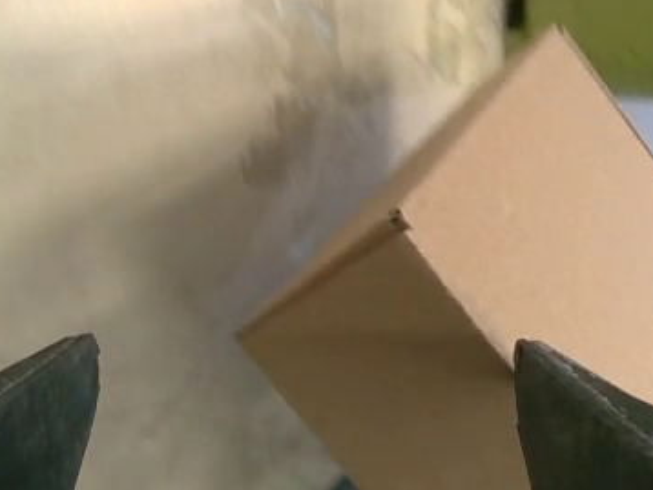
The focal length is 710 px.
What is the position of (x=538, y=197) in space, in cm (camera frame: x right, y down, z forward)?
(6.4, -1.4, 21.3)

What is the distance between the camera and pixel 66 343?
13.7cm

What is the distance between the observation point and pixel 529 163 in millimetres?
219

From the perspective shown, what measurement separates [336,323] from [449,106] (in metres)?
0.362

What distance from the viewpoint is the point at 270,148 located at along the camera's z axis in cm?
30.0

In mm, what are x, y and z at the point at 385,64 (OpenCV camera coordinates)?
(33, -101, 394)

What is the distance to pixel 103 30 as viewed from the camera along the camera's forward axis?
0.690 ft

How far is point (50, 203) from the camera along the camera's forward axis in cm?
20.0

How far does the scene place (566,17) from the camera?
568 mm

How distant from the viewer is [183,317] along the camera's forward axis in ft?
0.851

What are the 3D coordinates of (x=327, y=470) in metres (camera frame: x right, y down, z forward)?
(0.001, 0.121, 0.384)

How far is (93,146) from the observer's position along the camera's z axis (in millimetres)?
212

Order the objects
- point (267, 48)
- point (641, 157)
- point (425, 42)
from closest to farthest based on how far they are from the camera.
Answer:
point (267, 48)
point (641, 157)
point (425, 42)

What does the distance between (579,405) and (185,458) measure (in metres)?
0.194

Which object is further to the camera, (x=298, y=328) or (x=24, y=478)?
(x=298, y=328)

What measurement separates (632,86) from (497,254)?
465mm

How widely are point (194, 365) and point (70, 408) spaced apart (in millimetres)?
135

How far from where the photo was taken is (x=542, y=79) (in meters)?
0.265

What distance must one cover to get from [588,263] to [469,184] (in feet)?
0.206

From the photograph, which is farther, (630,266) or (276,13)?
(276,13)

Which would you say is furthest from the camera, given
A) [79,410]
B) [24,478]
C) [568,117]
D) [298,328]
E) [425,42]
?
[425,42]

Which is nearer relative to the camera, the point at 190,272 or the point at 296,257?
the point at 190,272

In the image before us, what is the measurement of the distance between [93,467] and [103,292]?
5.6 centimetres
